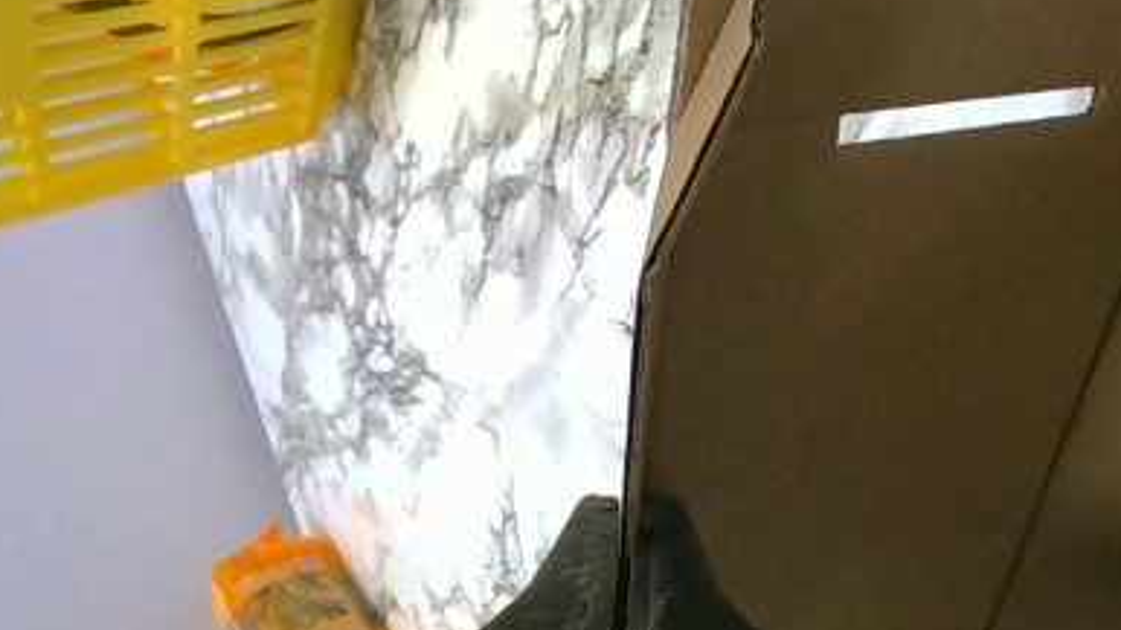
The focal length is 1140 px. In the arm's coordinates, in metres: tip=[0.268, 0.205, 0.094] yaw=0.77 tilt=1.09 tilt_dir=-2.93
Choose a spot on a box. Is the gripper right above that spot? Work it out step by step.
Box: at (1105, 407)
Spot straight below the gripper: (804, 476)
Error right in the picture ≈ 0.011 m
Error up in the picture ≈ 0.002 m
Picture right, in the arm's axes = (cos(yaw), sin(yaw)) = (cos(0.77), sin(0.77)) = (0.718, 0.696)
Picture up, in the arm's axes = (-sin(yaw), cos(yaw)) = (-0.696, 0.718)
Move = error right × picture right + error up × picture up = 0.011 × (0.718, 0.696) + 0.002 × (-0.696, 0.718) = (0.007, 0.009) m
Target = tip + move = (0.268, 0.205) + (0.007, 0.009) = (0.275, 0.214) m
Distance to move = √(0.007² + 0.009²) = 0.011 m
Lined up (within 0.02 m)? 0.011 < 0.02, so yes
